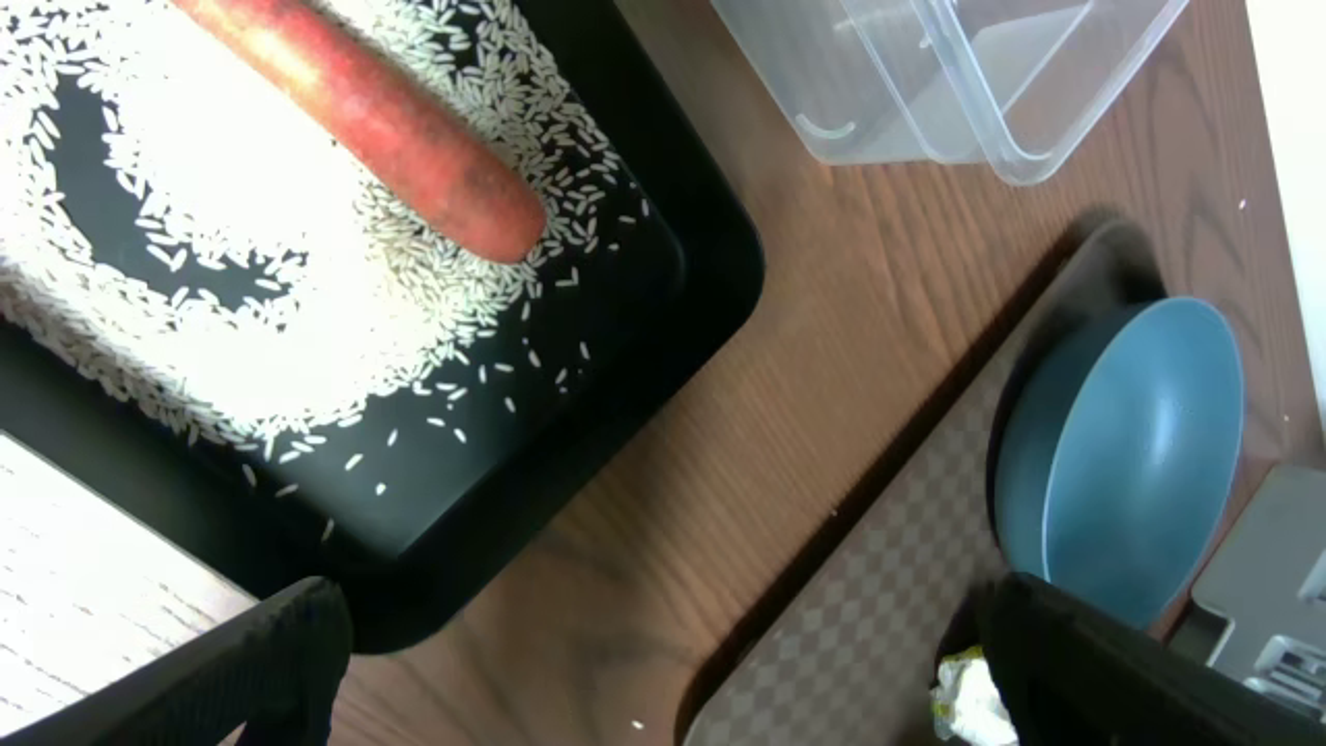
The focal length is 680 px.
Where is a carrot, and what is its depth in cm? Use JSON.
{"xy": [417, 146], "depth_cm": 18.8}
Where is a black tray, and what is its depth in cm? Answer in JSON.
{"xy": [417, 548], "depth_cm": 23.2}
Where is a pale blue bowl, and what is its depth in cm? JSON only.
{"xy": [1126, 423], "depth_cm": 42.5}
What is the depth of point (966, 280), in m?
0.347
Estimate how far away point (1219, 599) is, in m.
0.518
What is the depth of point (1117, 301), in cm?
40.7
